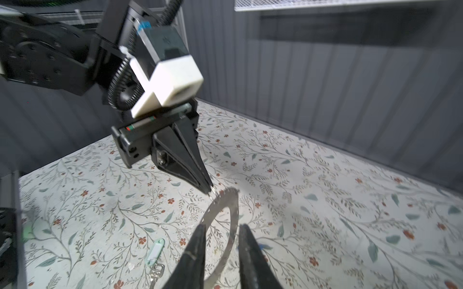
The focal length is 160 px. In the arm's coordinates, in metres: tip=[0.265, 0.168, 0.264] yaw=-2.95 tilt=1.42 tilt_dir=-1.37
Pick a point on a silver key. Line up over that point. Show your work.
Silver key: at (156, 272)
Going straight down, the gripper lands: below the picture
Error right in the picture ≈ -0.132 m
Error up in the picture ≈ 0.066 m
Picture right, in the arm's axes = (cos(yaw), sin(yaw)) = (cos(-2.95), sin(-2.95)) = (-0.982, -0.190)
Picture up, in the arm's axes = (-sin(yaw), cos(yaw)) = (0.190, -0.982)
Move = error right × picture right + error up × picture up = -0.132 × (-0.982, -0.190) + 0.066 × (0.190, -0.982) = (0.142, -0.040) m
Goal = tip + move = (0.265, 0.168) + (0.142, -0.040) = (0.407, 0.128) m
Distance to move = √(0.142² + (-0.040)²) = 0.148 m
Lined up to begin with (within 0.02 m)? 0.148 ≥ 0.02, so no
